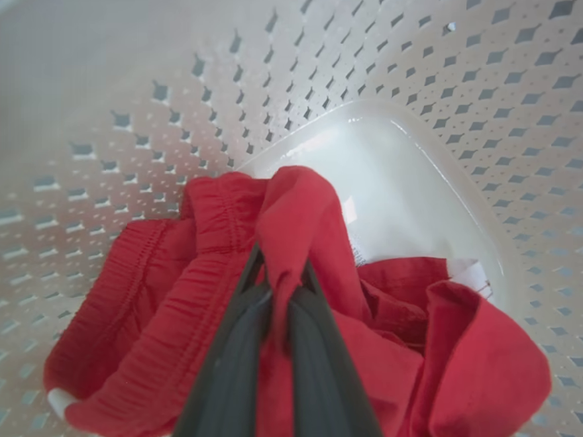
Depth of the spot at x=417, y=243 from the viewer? Approximately 18.9 cm.
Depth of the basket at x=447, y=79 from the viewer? Approximately 16.2 cm.
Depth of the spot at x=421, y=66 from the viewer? Approximately 16.1 cm.
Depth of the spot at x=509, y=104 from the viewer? Approximately 15.2 cm.
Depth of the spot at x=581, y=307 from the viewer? Approximately 16.1 cm.
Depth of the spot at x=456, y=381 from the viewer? Approximately 12.1 cm.
